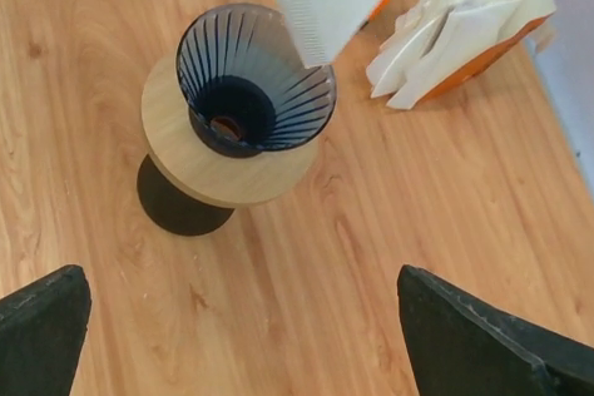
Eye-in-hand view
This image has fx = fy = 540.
Which way to the filter at x=260, y=97 from the tool tip, left or right? right
Would the filter at x=260, y=97 remain out ahead of the end effector after it moves 20 inches forward? no
